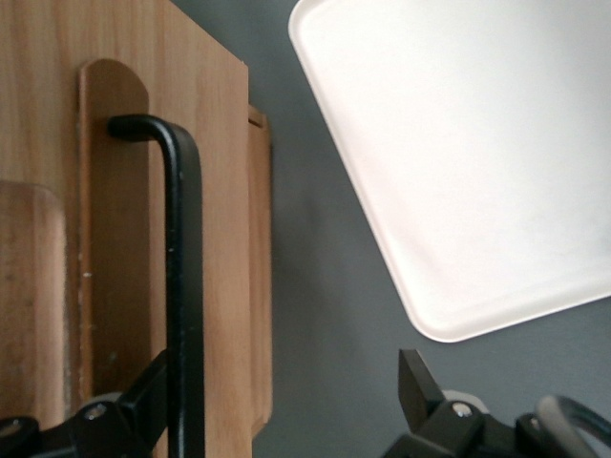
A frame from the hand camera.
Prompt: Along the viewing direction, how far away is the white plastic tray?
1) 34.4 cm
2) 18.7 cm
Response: 1

